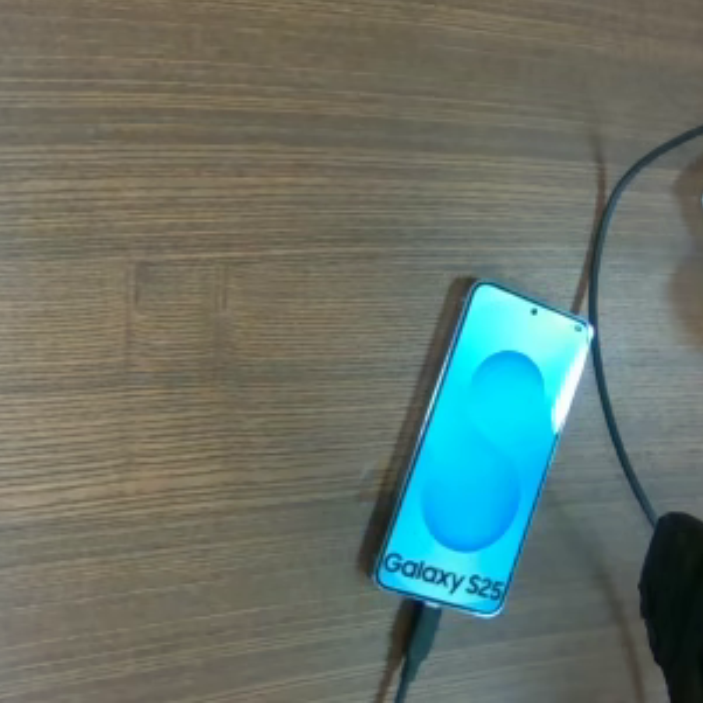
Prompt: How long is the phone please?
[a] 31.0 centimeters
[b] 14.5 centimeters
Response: [b]

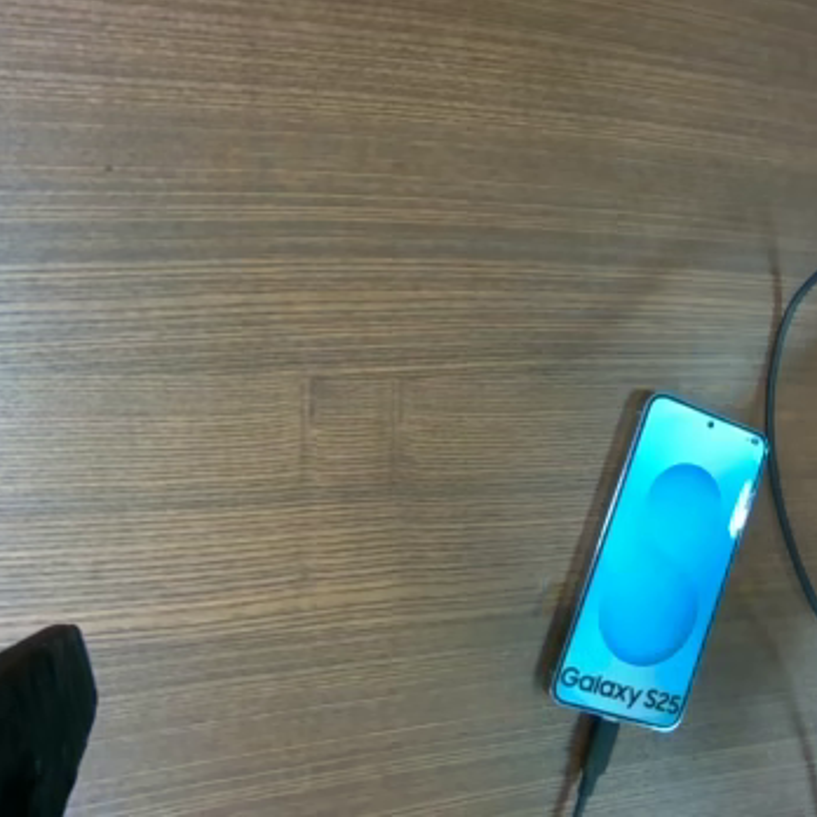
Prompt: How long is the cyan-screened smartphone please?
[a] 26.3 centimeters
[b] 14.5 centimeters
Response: [b]

